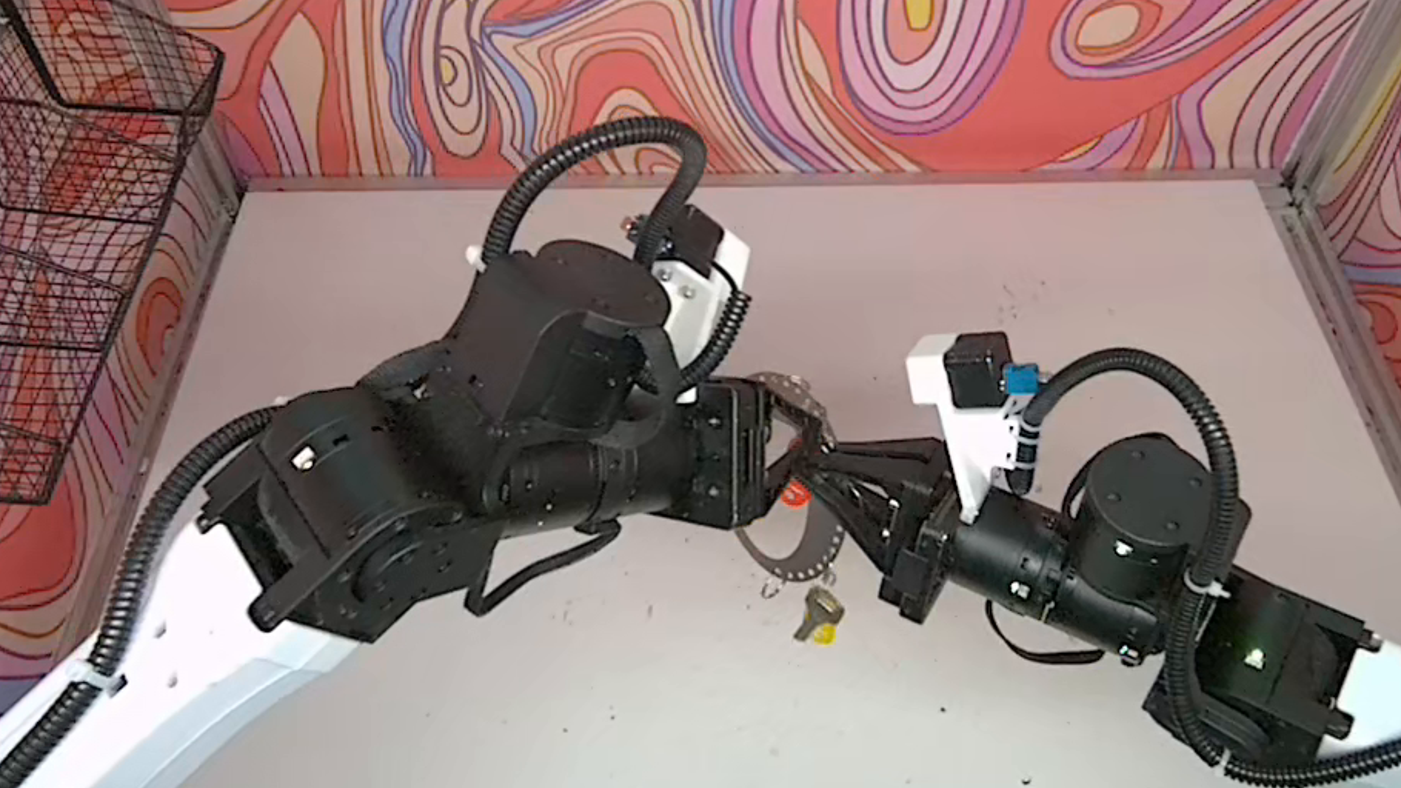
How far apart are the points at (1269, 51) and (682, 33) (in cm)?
60.8
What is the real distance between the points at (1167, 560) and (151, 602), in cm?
41.0
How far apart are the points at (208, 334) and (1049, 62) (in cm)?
90.0
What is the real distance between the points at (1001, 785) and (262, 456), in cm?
64.5
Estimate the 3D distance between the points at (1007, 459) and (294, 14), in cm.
86.5
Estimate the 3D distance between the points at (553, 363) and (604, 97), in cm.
82.8
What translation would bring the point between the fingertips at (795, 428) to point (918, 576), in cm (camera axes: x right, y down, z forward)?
6.0, 7.0, -3.6
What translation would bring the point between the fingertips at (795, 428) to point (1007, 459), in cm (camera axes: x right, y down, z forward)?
10.8, 1.3, -2.5
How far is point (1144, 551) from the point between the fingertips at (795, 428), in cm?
18.8
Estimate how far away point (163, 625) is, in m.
0.389
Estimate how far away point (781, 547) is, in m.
0.674
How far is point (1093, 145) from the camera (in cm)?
126.5
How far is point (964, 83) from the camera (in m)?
1.198
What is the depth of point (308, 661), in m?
0.402
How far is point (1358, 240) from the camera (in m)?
1.206
